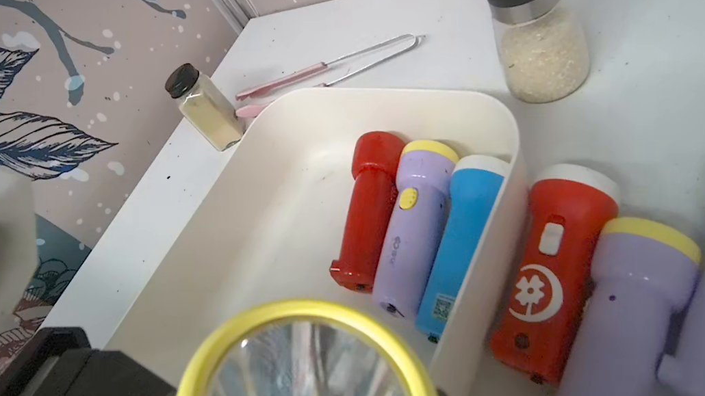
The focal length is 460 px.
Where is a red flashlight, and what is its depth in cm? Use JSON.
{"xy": [575, 195], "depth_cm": 27.2}
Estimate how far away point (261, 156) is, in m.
0.450
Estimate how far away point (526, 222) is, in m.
0.290
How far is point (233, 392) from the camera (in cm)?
8.0
